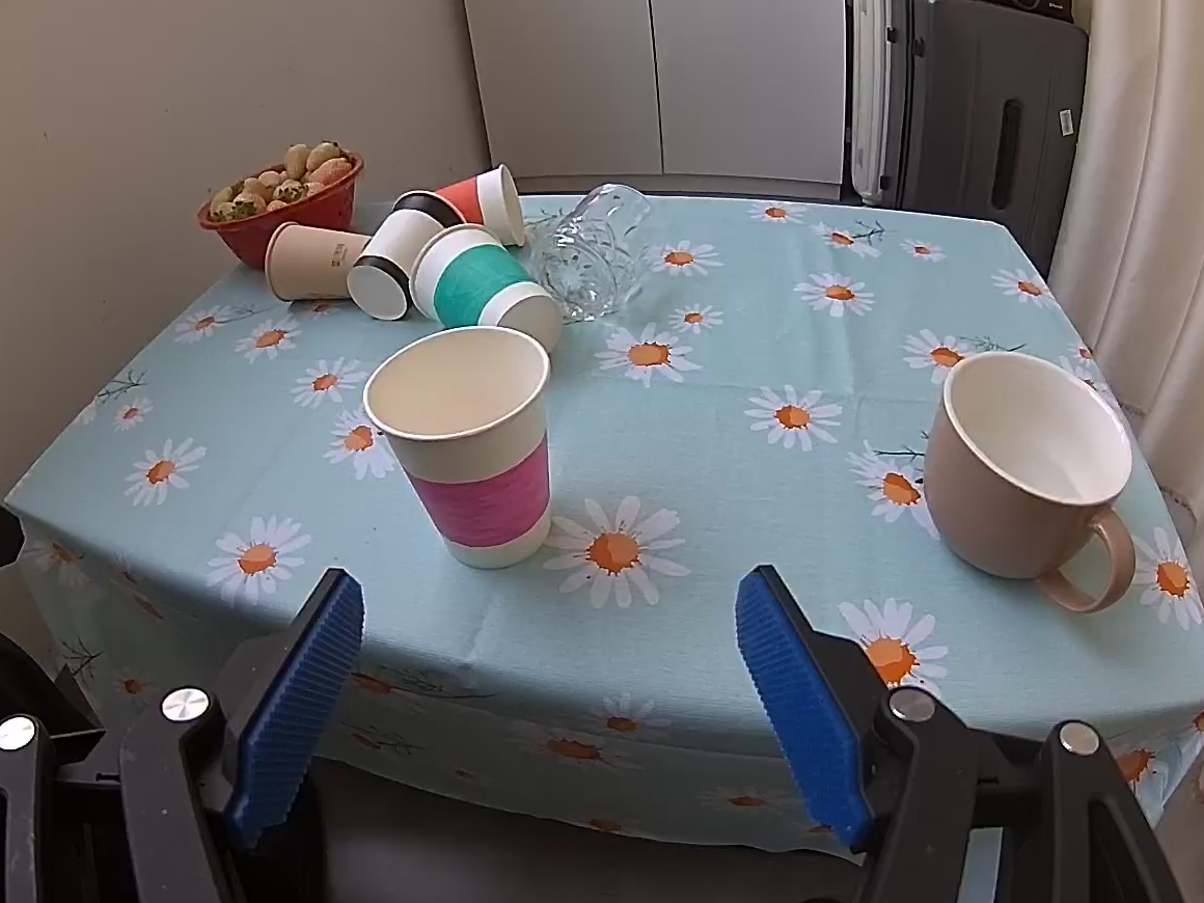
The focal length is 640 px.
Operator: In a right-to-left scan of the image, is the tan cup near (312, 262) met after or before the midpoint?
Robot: after
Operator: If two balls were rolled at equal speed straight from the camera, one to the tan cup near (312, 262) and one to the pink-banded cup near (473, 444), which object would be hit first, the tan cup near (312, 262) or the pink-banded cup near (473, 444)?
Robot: the pink-banded cup
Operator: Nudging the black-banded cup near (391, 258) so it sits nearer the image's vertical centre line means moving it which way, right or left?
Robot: right
